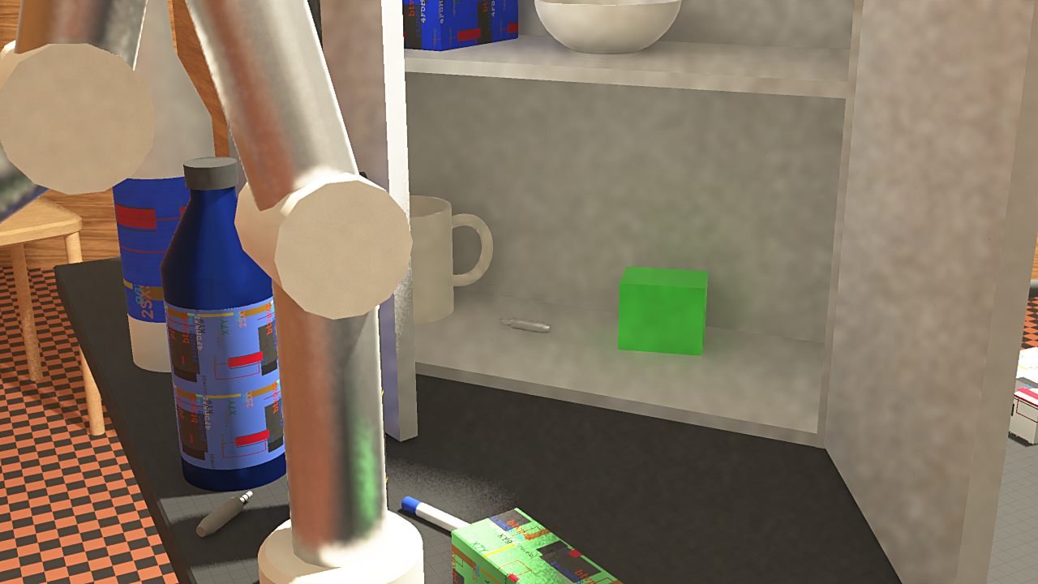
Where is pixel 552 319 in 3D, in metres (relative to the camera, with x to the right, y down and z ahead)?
(0.028, 0.023, 0.943)

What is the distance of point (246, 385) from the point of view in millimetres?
669

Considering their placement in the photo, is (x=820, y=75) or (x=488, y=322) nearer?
(x=820, y=75)

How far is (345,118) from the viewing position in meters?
0.71

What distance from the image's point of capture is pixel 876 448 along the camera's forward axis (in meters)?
0.63

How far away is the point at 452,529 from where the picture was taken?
0.64m

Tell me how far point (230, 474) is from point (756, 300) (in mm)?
436

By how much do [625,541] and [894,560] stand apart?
142 millimetres

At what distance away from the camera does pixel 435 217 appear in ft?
3.01

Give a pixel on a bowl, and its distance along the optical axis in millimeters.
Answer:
(607, 23), 765 millimeters

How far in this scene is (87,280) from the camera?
1.08 metres

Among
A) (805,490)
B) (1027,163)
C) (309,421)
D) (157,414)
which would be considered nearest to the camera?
(1027,163)

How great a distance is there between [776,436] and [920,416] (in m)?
0.20

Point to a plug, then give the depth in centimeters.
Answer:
(222,515), 64.4 centimeters

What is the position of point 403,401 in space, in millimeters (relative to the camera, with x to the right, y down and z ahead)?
(-75, 71, 737)

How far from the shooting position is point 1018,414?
748mm

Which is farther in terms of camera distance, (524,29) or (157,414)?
(524,29)

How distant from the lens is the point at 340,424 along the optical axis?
521 millimetres

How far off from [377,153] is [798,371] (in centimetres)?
35.5
